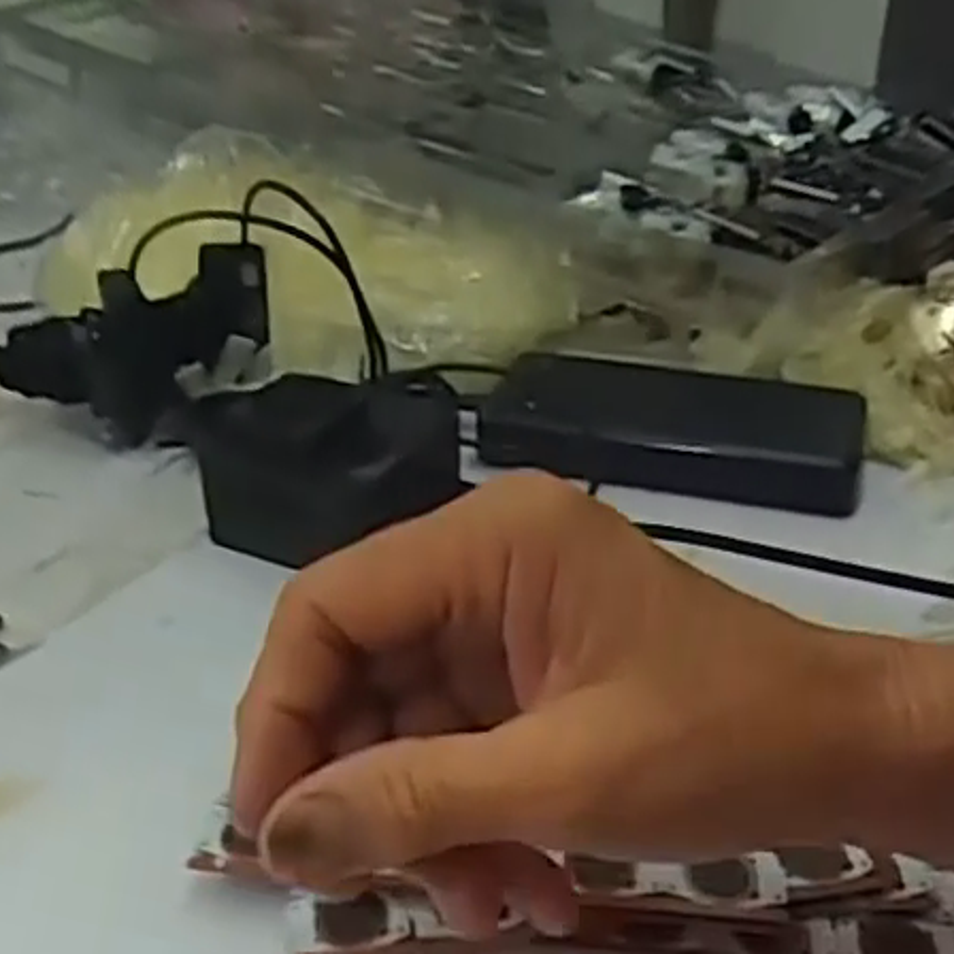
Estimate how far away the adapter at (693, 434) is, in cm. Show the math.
Endpoints: (478, 404), (863, 457)
Real size ≈ 16.4 cm
Size in the image = √((863 - 478)² + (457 - 404)²) = 389 px
Focal length ≈ 1210 px
Distance = focal length × real size / size in the image = 1210 × 16.4 / 389 = 51.0 cm
